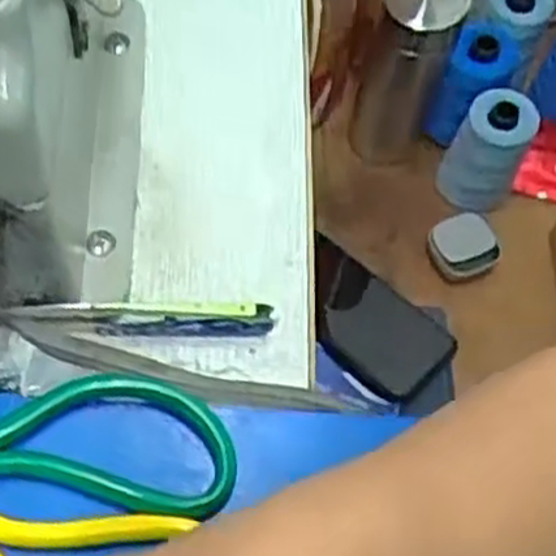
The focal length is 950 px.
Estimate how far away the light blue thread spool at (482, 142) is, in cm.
83.0
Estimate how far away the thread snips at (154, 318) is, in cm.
41.9
